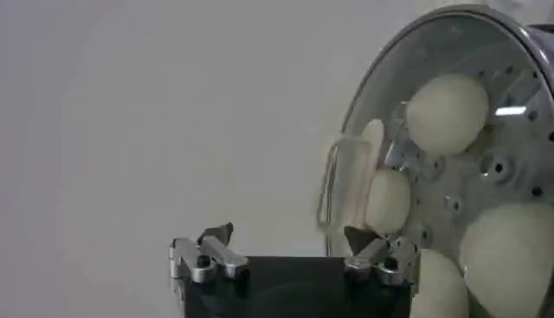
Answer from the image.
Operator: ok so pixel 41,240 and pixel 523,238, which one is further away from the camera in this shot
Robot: pixel 41,240
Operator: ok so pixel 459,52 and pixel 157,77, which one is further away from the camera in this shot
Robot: pixel 157,77
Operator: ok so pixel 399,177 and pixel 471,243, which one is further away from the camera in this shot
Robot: pixel 399,177
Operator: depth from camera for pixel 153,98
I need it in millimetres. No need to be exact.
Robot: 529 mm or so.
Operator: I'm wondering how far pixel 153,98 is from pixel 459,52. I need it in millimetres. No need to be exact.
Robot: Roughly 477 mm.
